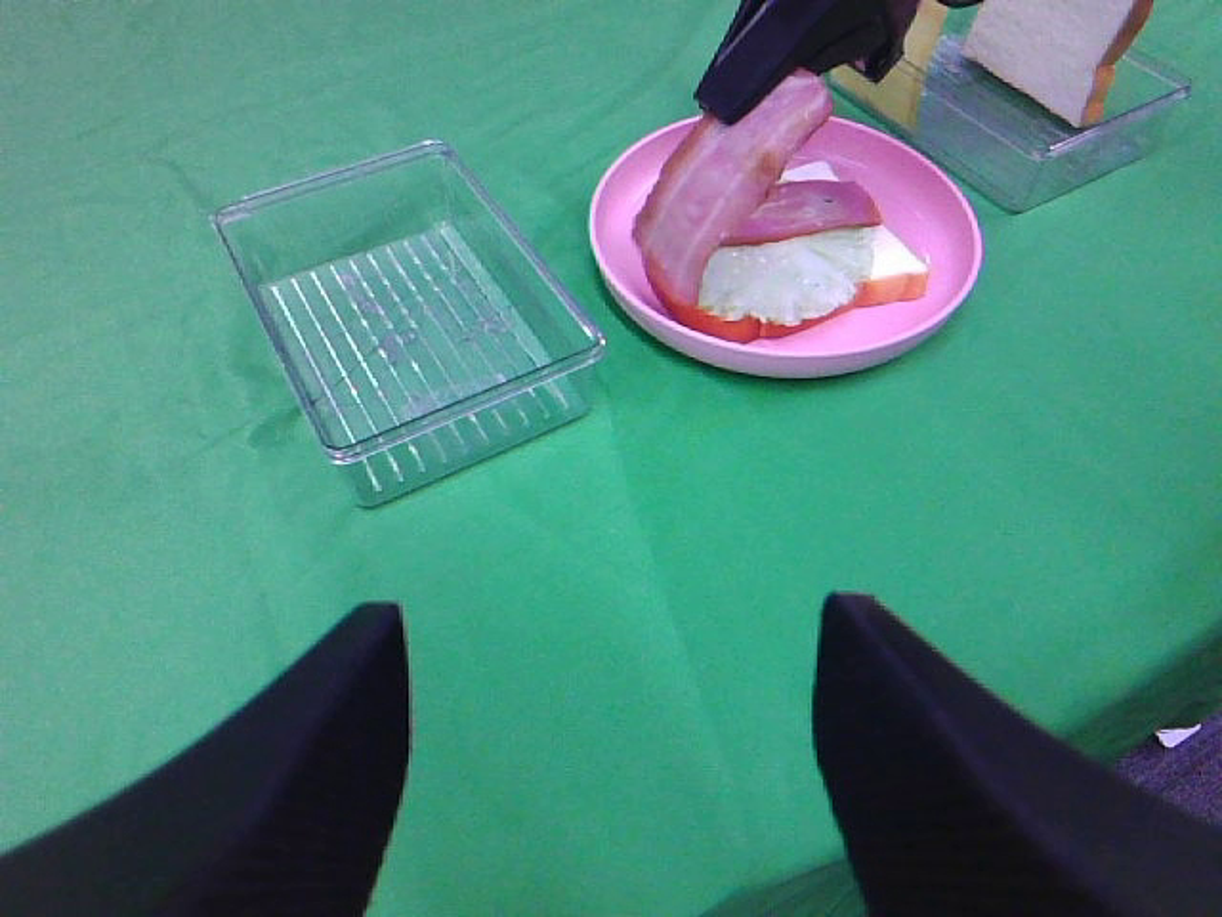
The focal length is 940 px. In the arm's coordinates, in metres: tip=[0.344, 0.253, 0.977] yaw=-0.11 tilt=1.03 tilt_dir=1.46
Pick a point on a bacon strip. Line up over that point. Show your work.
Bacon strip: pixel (718, 172)
Where the gripper would land: below the image
Offset right in the image ≈ 0.057 m
Offset up in the image ≈ 0.315 m
Image right, in the arm's axes = (cos(yaw), sin(yaw)) = (cos(-0.11), sin(-0.11)) = (0.994, -0.110)
Image up, in the arm's axes = (-sin(yaw), cos(yaw)) = (0.110, 0.994)
Move = offset right × image right + offset up × image up = 0.057 × (0.994, -0.110) + 0.315 × (0.110, 0.994) = (0.091, 0.307) m
Target = tip + move = (0.344, 0.253) + (0.091, 0.307) = (0.435, 0.560) m
Distance to move = √(0.091² + 0.307²) = 0.320 m
Lined up before the move (within 0.02 m)? 0.320 ≥ 0.02, so no
